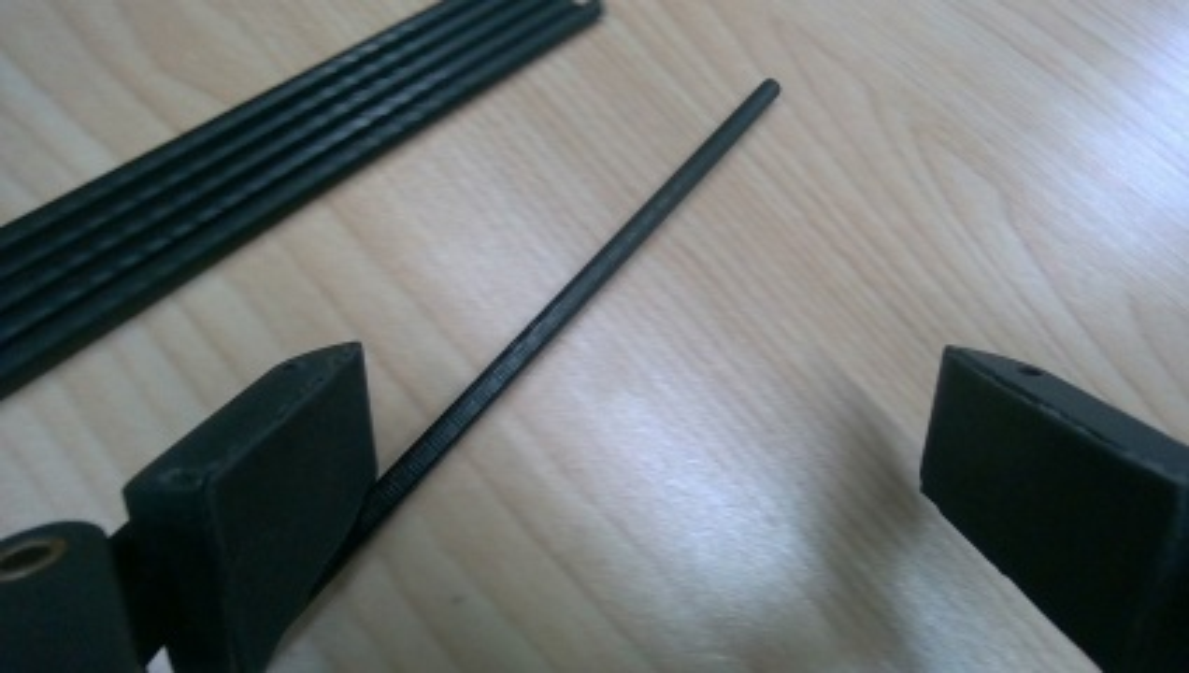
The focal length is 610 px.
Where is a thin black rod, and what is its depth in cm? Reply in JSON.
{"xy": [427, 452], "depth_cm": 9.8}
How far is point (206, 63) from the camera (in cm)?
12.4
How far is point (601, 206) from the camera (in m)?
0.118
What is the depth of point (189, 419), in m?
0.098
